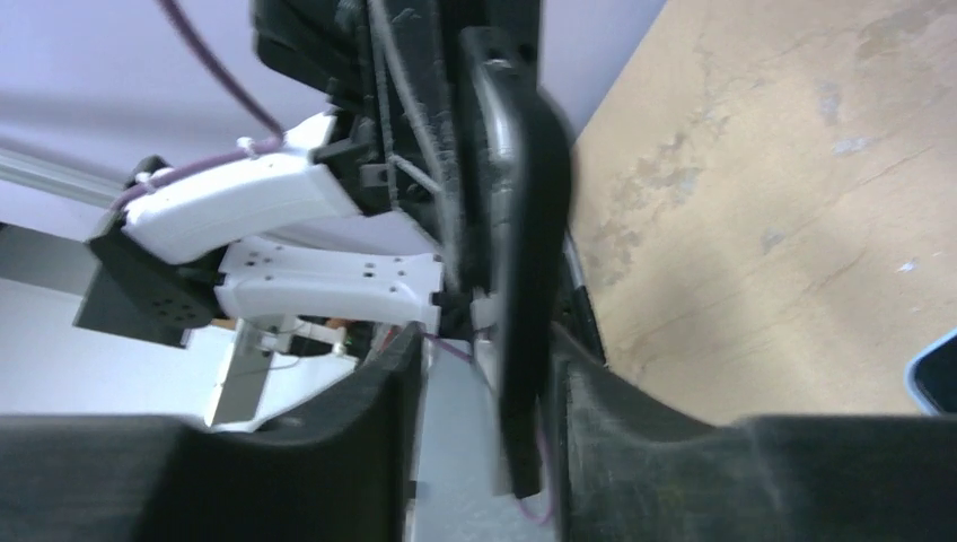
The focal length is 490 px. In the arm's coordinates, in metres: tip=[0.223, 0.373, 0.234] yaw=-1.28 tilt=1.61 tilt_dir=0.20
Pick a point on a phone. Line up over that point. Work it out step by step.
Phone: pixel (931, 369)
Spot straight below the gripper: (924, 460)
Error right in the picture ~ 0.028 m
Error up in the picture ~ 0.027 m
Picture right, in the arm's axes = (cos(yaw), sin(yaw)) = (cos(-1.28), sin(-1.28)) = (0.287, -0.958)
Picture up, in the arm's axes = (-sin(yaw), cos(yaw)) = (0.958, 0.287)
Move = error right * picture right + error up * picture up = 0.028 * (0.287, -0.958) + 0.027 * (0.958, 0.287) = (0.034, -0.019) m
Goal = tip + move = (0.223, 0.373) + (0.034, -0.019) = (0.257, 0.354) m
Length of the move = sqrt(0.034**2 + (-0.019)**2) = 0.039 m
Already lined up (within 0.02 m)? 0.039 >= 0.02, so no
